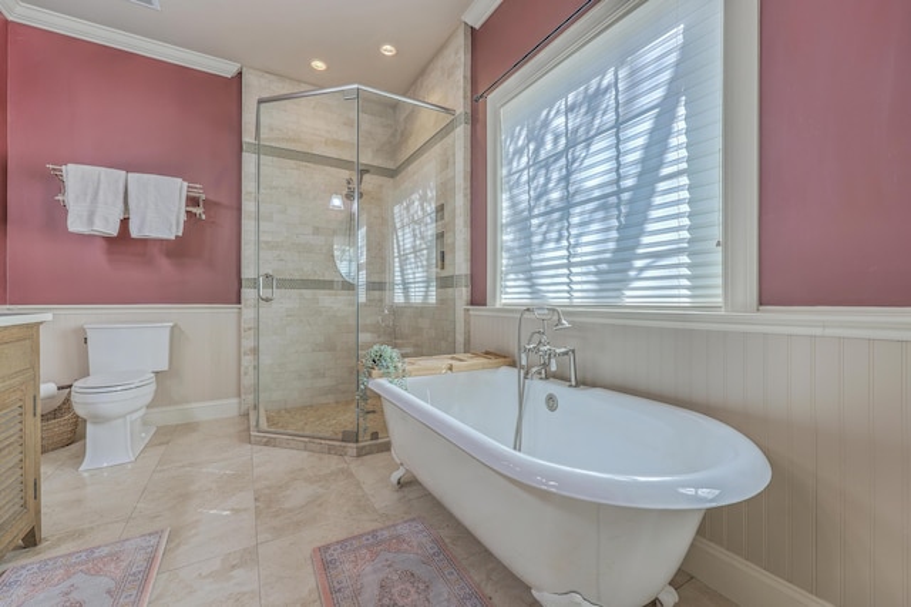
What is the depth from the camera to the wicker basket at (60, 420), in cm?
235.2
